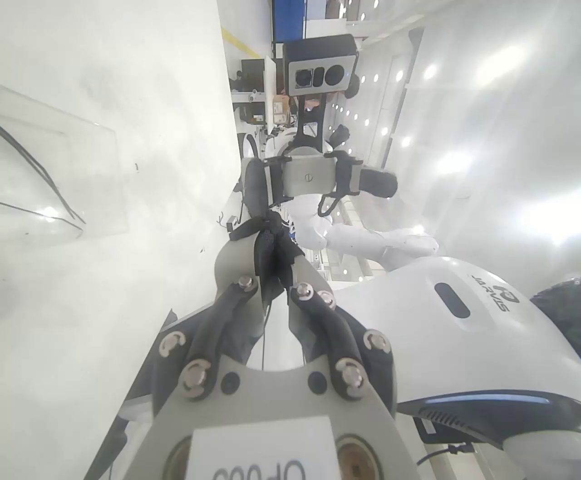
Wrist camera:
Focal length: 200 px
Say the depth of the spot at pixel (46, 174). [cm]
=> around 16.8 cm
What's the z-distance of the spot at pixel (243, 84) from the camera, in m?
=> around 2.431 m
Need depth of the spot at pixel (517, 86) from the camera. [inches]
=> around 110.7 in
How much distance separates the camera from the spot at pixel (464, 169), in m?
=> around 3.522 m
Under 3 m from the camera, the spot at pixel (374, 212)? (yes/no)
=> no
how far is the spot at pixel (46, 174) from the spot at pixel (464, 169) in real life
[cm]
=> around 492.4 cm
